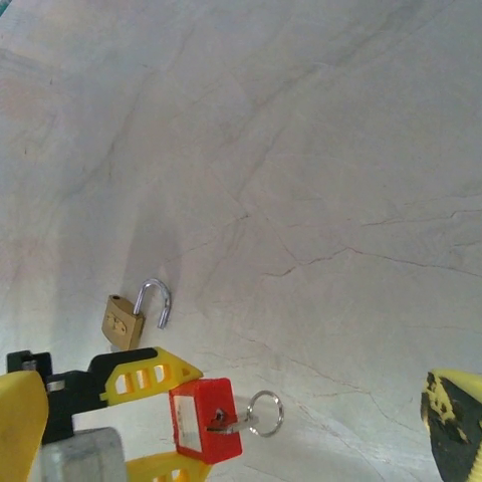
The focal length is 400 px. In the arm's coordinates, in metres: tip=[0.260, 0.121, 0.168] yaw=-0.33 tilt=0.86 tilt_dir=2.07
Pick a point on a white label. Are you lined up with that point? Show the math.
White label: pixel (185, 404)
Spot straight below the gripper: (423, 322)
Gap right in the picture ≈ -0.099 m
Gap up in the picture ≈ -0.041 m
Picture right, in the arm's axes = (cos(yaw), sin(yaw)) = (cos(-0.33), sin(-0.33)) = (0.946, -0.324)
Picture up, in the arm's axes = (-sin(yaw), cos(yaw)) = (0.324, 0.946)
Move = gap right × picture right + gap up × picture up = -0.099 × (0.946, -0.324) + (-0.041) × (0.324, 0.946) = (-0.107, -0.007) m
Goal = tip + move = (0.260, 0.121) + (-0.107, -0.007) = (0.153, 0.114) m
Distance to move = √((-0.107)² + (-0.007)²) = 0.107 m
Lined up (within 0.02 m)? 0.107 ≥ 0.02, so no
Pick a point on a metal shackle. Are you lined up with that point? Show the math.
Metal shackle: pixel (152, 281)
Spot straight below the gripper: (423, 322)
Gap right in the picture ≈ -0.234 m
Gap up in the picture ≈ 0.021 m
Picture right, in the arm's axes = (cos(yaw), sin(yaw)) = (cos(-0.33), sin(-0.33)) = (0.946, -0.324)
Picture up, in the arm's axes = (-sin(yaw), cos(yaw)) = (0.324, 0.946)
Move = gap right × picture right + gap up × picture up = -0.234 × (0.946, -0.324) + 0.021 × (0.324, 0.946) = (-0.215, 0.096) m
Goal = tip + move = (0.260, 0.121) + (-0.215, 0.096) = (0.045, 0.217) m
Distance to move = √((-0.215)² + 0.096²) = 0.235 m
Lined up (within 0.02 m)? 0.235 ≥ 0.02, so no
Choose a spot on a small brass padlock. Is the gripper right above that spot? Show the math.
Small brass padlock: pixel (123, 325)
Spot straight below the gripper: (423, 322)
Gap right in the picture ≈ -0.261 m
Gap up in the picture ≈ -0.020 m
Picture right, in the arm's axes = (cos(yaw), sin(yaw)) = (cos(-0.33), sin(-0.33)) = (0.946, -0.324)
Picture up, in the arm's axes = (-sin(yaw), cos(yaw)) = (0.324, 0.946)
Move = gap right × picture right + gap up × picture up = -0.261 × (0.946, -0.324) + (-0.020) × (0.324, 0.946) = (-0.253, 0.066) m
Goal = tip + move = (0.260, 0.121) + (-0.253, 0.066) = (0.007, 0.187) m
Distance to move = √((-0.253)² + 0.066²) = 0.261 m
Lined up (within 0.02 m)? 0.261 ≥ 0.02, so no
